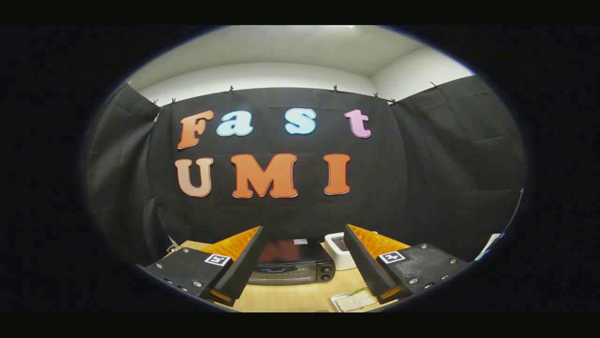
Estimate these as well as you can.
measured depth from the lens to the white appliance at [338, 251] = 49.6 centimetres
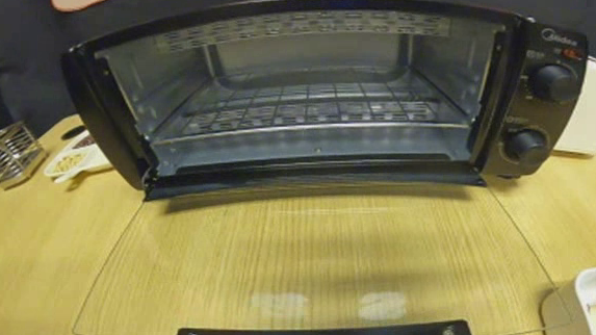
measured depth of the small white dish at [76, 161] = 41.0 centimetres
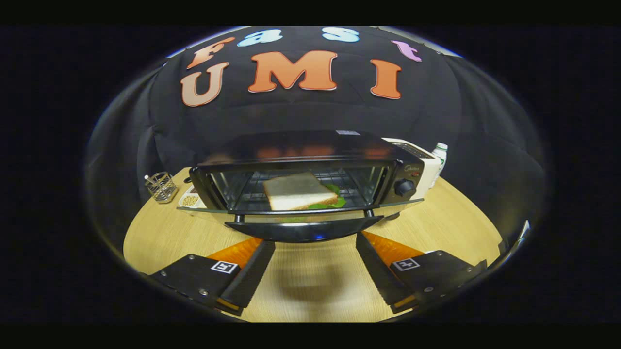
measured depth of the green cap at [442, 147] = 35.9 centimetres
